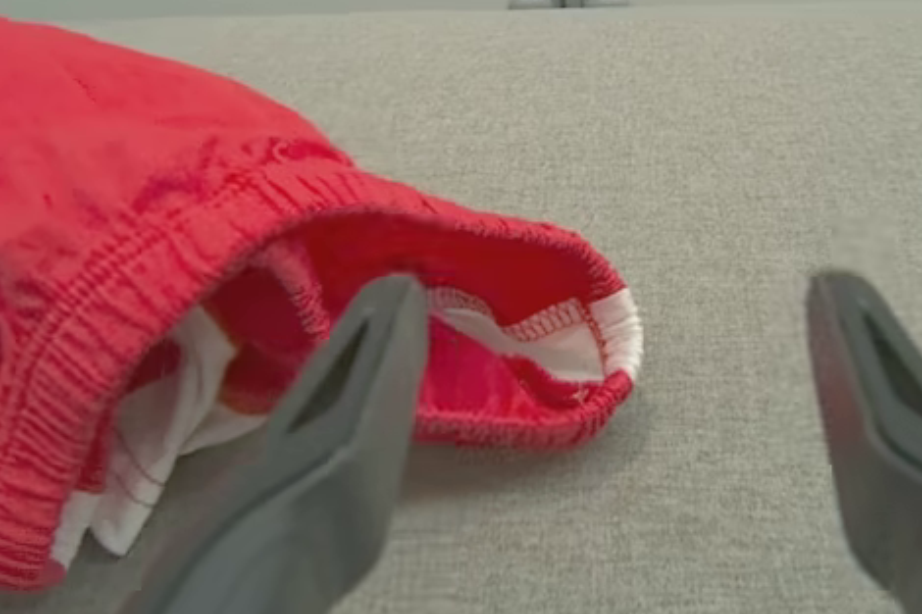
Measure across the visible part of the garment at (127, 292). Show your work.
True size ≈ 11.2 cm
Edges: (36, 588), (197, 67)
Size in the image = sqrt((197 - 36)^2 + (588 - 67)^2) = 545 px
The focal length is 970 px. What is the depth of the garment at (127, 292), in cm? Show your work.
Depth = focal length * true size / size in the image = 970 * 11.2 / 545 = 19.9 cm
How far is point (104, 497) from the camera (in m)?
0.207
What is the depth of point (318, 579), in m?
0.080
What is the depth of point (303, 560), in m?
0.078
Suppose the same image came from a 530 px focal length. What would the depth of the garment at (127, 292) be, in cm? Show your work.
Depth = focal length * true size / size in the image = 530 * 11.2 / 545 = 10.9 cm
